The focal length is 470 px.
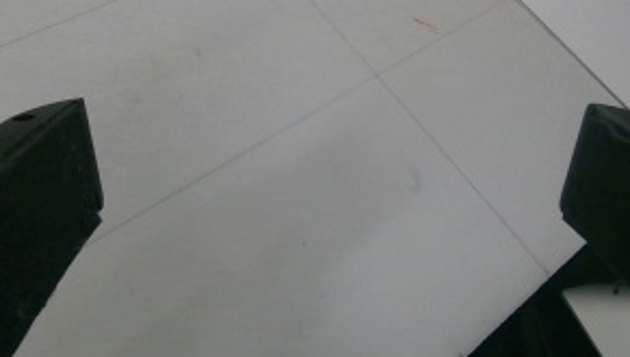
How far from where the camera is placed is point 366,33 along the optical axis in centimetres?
21.7

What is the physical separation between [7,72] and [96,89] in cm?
3.5

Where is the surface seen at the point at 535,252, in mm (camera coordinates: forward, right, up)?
(189, 87, -29)

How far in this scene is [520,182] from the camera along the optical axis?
0.200 m

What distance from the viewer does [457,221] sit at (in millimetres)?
188

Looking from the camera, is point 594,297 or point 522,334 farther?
point 594,297

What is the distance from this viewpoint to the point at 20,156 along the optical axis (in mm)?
65

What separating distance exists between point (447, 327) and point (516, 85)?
11.8 cm

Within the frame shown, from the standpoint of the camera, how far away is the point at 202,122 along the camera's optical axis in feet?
0.609

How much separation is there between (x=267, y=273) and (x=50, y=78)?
4.53 inches

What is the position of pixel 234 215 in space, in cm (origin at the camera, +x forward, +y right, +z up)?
(17.3, -3.0, -1.3)

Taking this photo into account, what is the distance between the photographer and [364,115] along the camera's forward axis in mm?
200

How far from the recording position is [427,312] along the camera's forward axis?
173mm

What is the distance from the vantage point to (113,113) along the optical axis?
0.180m

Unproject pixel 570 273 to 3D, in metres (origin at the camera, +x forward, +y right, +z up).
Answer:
(0.231, 0.123, -0.046)

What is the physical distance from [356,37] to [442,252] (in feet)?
0.338

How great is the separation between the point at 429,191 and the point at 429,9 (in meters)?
0.096

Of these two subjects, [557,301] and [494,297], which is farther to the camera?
[557,301]

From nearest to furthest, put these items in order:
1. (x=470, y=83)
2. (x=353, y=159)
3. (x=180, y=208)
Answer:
(x=180, y=208) → (x=353, y=159) → (x=470, y=83)

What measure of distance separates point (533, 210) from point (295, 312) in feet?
0.351

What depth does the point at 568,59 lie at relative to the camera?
0.232m

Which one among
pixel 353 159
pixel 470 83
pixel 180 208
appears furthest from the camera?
pixel 470 83

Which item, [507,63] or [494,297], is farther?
[507,63]
